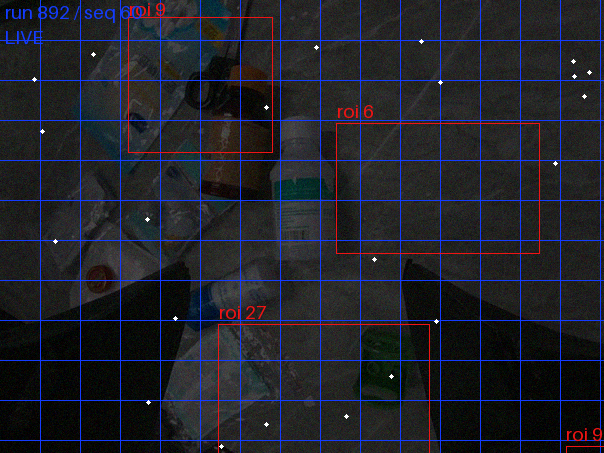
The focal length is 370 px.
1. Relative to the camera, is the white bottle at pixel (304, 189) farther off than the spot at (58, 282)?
no
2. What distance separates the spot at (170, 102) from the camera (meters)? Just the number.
0.334
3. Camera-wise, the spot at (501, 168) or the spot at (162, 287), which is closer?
spot at (162, 287)
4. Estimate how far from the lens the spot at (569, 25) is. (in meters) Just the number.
0.229
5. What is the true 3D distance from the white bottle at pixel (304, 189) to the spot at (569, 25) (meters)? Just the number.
0.195
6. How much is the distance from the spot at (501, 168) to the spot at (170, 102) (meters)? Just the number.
0.278
